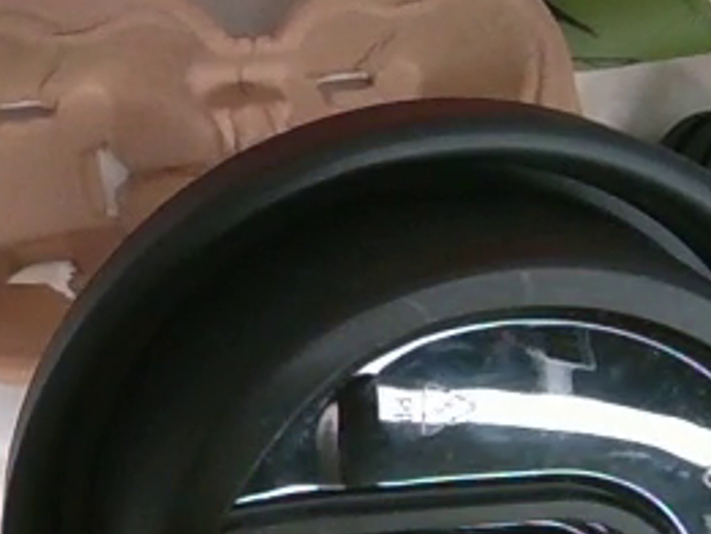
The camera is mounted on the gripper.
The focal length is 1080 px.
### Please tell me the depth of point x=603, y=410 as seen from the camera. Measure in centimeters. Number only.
10.0

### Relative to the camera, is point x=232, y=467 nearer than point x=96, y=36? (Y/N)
Y

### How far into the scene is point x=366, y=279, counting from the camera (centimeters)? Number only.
8.8

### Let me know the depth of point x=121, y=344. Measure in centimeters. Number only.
9.4

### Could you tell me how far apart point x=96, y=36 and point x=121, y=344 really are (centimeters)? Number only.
19.1

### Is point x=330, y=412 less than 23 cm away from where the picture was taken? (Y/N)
Y

